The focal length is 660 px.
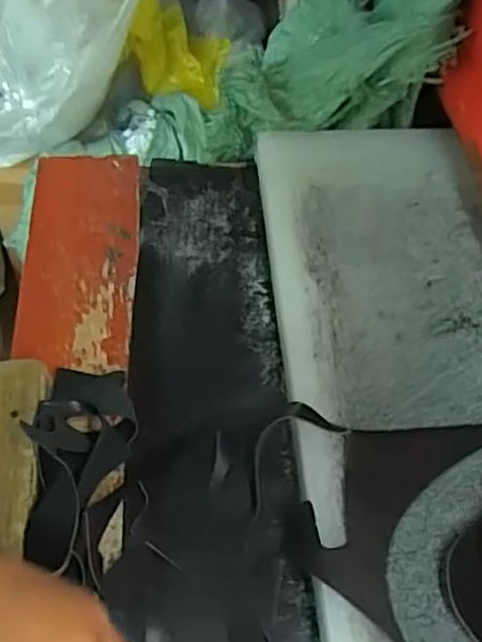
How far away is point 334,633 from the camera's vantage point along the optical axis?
0.43 metres

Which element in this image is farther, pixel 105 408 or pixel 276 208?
pixel 276 208

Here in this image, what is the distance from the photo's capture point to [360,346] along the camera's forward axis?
0.58m

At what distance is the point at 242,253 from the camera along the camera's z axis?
676 mm

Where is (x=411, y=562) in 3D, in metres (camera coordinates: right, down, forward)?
(0.121, 0.171, 0.460)

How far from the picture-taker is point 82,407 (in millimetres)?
510

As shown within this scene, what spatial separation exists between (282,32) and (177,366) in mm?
552

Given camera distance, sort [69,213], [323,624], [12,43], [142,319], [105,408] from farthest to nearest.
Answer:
[12,43], [69,213], [142,319], [105,408], [323,624]

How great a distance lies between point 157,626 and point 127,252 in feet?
1.17

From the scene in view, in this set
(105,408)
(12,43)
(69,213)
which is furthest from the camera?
(12,43)

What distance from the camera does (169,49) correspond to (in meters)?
1.44

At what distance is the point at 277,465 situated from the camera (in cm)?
53.6

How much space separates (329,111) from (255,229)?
0.516 feet

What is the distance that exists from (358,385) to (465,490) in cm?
11.9

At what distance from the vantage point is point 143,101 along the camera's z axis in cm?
141.4

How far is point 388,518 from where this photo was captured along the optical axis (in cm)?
47.9

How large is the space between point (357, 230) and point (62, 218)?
297 mm

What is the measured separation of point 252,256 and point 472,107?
0.888ft

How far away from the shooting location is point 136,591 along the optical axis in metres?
0.46

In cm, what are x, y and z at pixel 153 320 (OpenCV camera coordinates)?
(-8.1, -0.1, 60.6)

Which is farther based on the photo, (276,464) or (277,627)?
(276,464)

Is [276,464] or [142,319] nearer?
[276,464]

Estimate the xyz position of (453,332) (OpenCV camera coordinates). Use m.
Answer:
(0.190, 0.011, 0.592)
